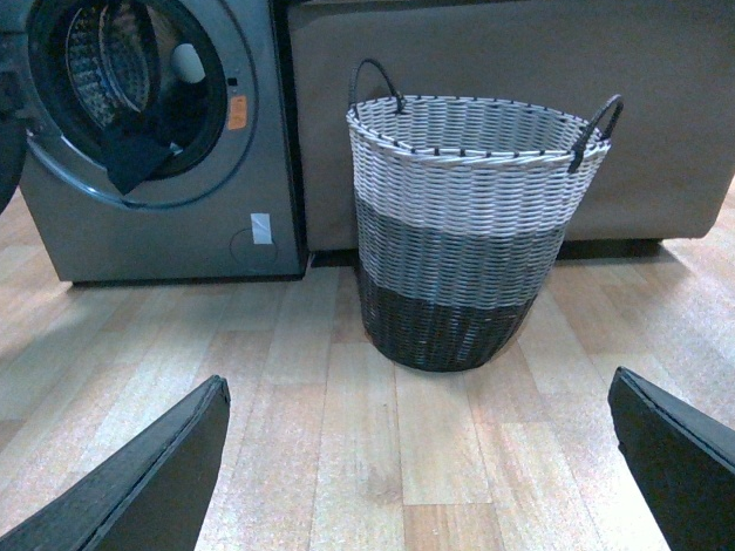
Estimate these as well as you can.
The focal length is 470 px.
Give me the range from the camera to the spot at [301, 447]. 0.72 metres
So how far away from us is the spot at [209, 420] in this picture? 0.09 metres
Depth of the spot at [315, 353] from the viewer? 0.91 metres
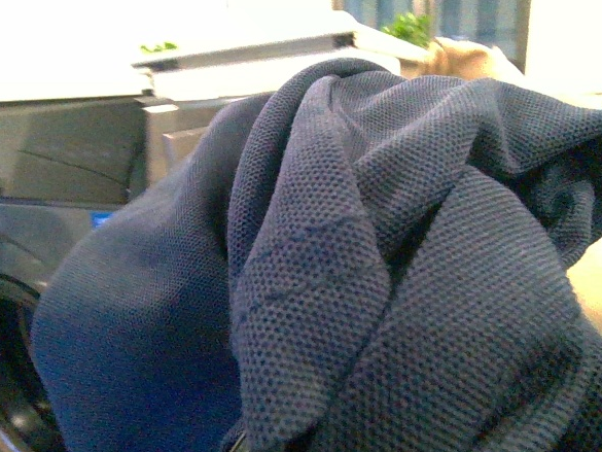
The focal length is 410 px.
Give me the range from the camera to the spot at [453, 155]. 0.06 metres
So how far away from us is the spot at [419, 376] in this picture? 0.06 metres
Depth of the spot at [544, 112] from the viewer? 0.07 metres
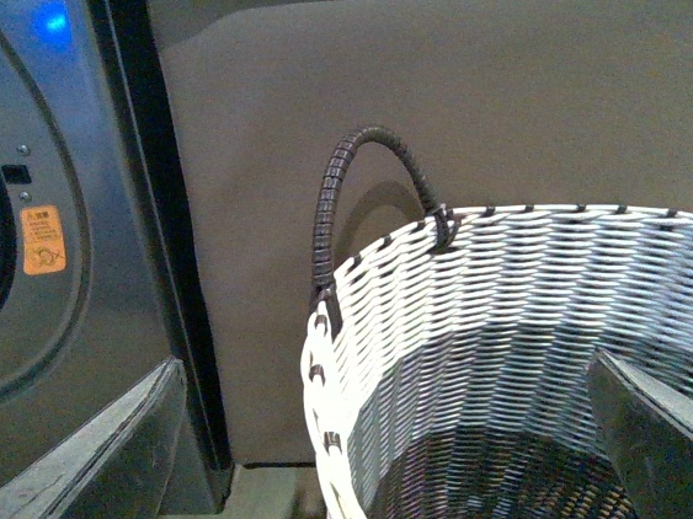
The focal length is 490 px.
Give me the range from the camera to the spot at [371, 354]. 0.37 metres
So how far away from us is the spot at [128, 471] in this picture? 0.08 metres
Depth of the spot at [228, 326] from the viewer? 0.47 metres
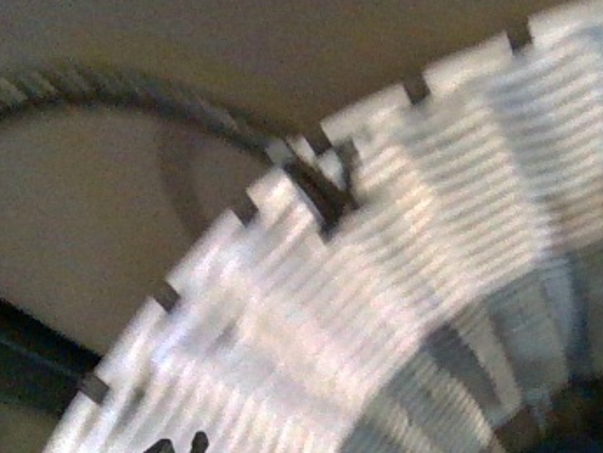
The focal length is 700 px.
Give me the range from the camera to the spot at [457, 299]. 0.30 metres
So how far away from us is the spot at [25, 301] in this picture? 0.37 metres
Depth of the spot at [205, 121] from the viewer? 0.22 metres
